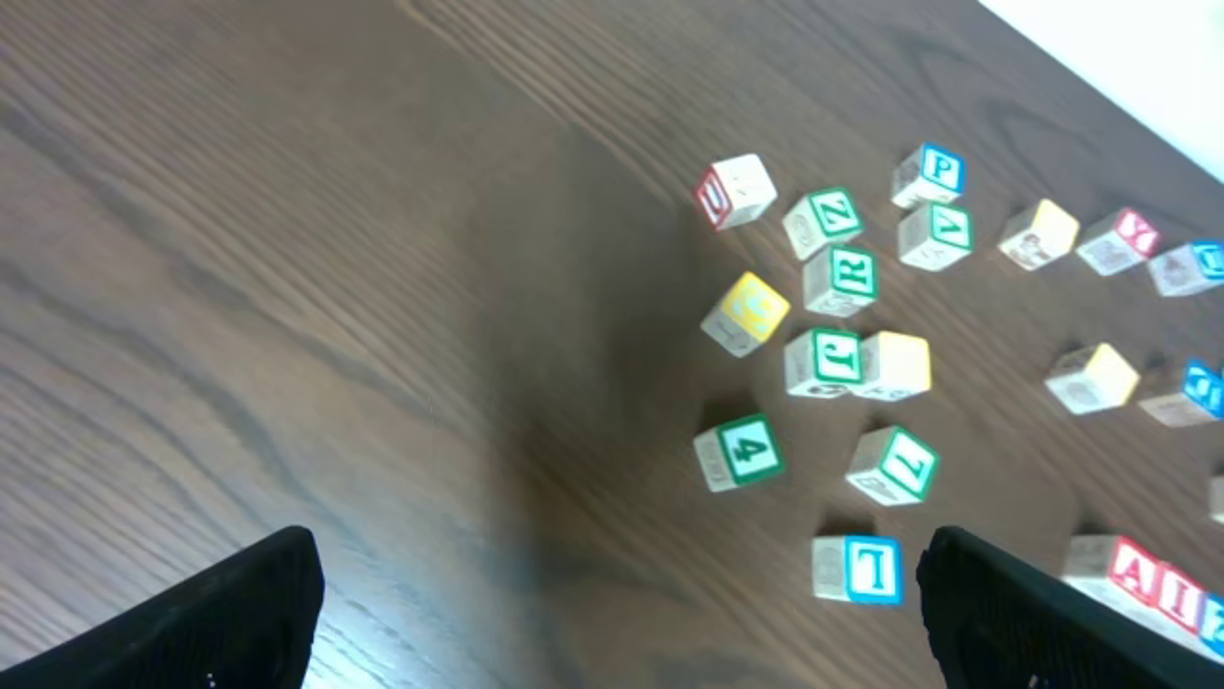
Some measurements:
Q1. If this shot were displayed mirrored, like a selfie preview, is the blue-edged cube near (928, 175) on the right or left of the small cube near (737, 446)?
[1] left [2] right
A1. [1] left

Q2. If the blue-edged cube near (928, 175) got shoved away from the block near (737, 192), would it move to the right from the camera's view?
[1] yes [2] no
A2. [1] yes

